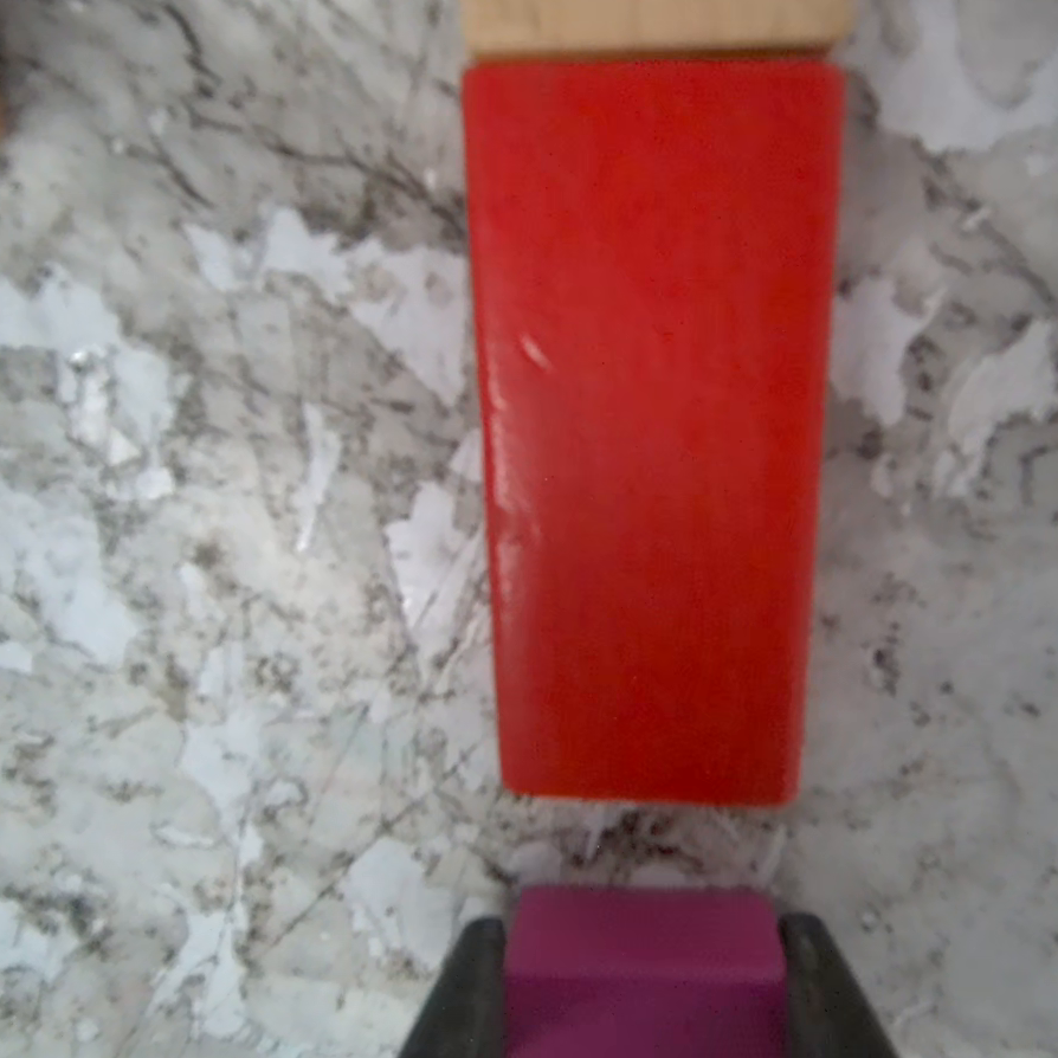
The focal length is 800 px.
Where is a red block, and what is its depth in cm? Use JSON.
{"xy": [652, 175], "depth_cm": 6.1}
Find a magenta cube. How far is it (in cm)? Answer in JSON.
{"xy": [644, 979], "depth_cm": 8.1}
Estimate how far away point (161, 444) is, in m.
0.08
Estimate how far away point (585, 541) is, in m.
0.07
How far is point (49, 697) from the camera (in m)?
0.09
